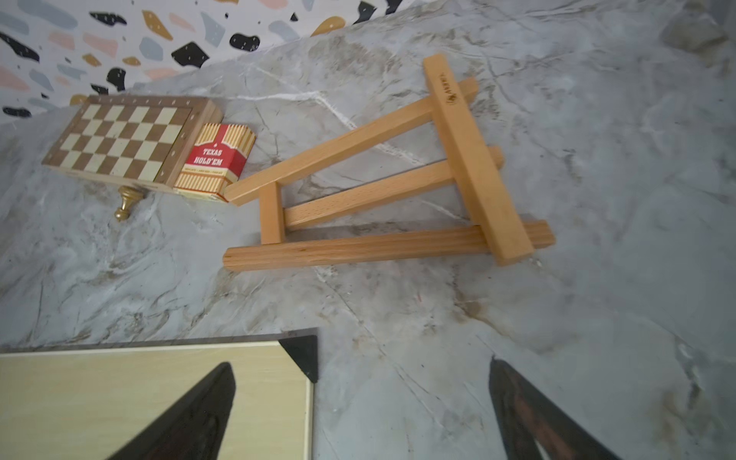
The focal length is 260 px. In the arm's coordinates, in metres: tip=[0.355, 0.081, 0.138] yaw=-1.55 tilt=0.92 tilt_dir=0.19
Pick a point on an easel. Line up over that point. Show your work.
Easel: at (473, 161)
Going straight down, the gripper lands at: (398, 366)
Offset right in the image ≈ 0.071 m
Offset up in the image ≈ 0.135 m
Image right, in the arm's axes = (cos(yaw), sin(yaw)) = (cos(-1.55), sin(-1.55)) = (0.021, -1.000)
Image up, in the arm's axes = (-sin(yaw), cos(yaw)) = (1.000, 0.021)
Move = offset right × image right + offset up × image up = 0.071 × (0.021, -1.000) + 0.135 × (1.000, 0.021) = (0.136, -0.068) m
Target = tip + move = (0.355, 0.081) + (0.136, -0.068) = (0.491, 0.013) m
Distance to move = √(0.136² + (-0.068)²) = 0.152 m
Already lined up (within 0.02 m)? 0.152 ≥ 0.02, so no
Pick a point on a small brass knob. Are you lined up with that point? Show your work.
Small brass knob: at (131, 195)
Going straight down, the gripper lands at: (398, 366)
Offset right in the image ≈ -0.317 m
Offset up in the image ≈ 0.174 m
Image right, in the arm's axes = (cos(yaw), sin(yaw)) = (cos(-1.55), sin(-1.55)) = (0.021, -1.000)
Image up, in the arm's axes = (-sin(yaw), cos(yaw)) = (1.000, 0.021)
Move = offset right × image right + offset up × image up = -0.317 × (0.021, -1.000) + 0.174 × (1.000, 0.021) = (0.167, 0.321) m
Target = tip + move = (0.355, 0.081) + (0.167, 0.321) = (0.522, 0.402) m
Distance to move = √(0.167² + 0.321²) = 0.362 m
Lined up (within 0.02 m)? 0.362 ≥ 0.02, so no
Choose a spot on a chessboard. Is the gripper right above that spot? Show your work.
Chessboard: at (126, 141)
Going straight down, the gripper lands at: (398, 366)
Offset right in the image ≈ -0.335 m
Offset up in the image ≈ 0.242 m
Image right, in the arm's axes = (cos(yaw), sin(yaw)) = (cos(-1.55), sin(-1.55)) = (0.021, -1.000)
Image up, in the arm's axes = (-sin(yaw), cos(yaw)) = (1.000, 0.021)
Move = offset right × image right + offset up × image up = -0.335 × (0.021, -1.000) + 0.242 × (1.000, 0.021) = (0.235, 0.340) m
Target = tip + move = (0.355, 0.081) + (0.235, 0.340) = (0.590, 0.421) m
Distance to move = √(0.235² + 0.340²) = 0.413 m
Lined up (within 0.02 m)? 0.413 ≥ 0.02, so no
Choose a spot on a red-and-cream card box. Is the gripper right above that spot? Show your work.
Red-and-cream card box: at (223, 144)
Going straight down, the gripper lands at: (398, 366)
Offset right in the image ≈ -0.193 m
Offset up in the image ≈ 0.221 m
Image right, in the arm's axes = (cos(yaw), sin(yaw)) = (cos(-1.55), sin(-1.55)) = (0.021, -1.000)
Image up, in the arm's axes = (-sin(yaw), cos(yaw)) = (1.000, 0.021)
Move = offset right × image right + offset up × image up = -0.193 × (0.021, -1.000) + 0.221 × (1.000, 0.021) = (0.217, 0.198) m
Target = tip + move = (0.355, 0.081) + (0.217, 0.198) = (0.572, 0.279) m
Distance to move = √(0.217² + 0.198²) = 0.294 m
Lined up (within 0.02 m)? 0.294 ≥ 0.02, so no
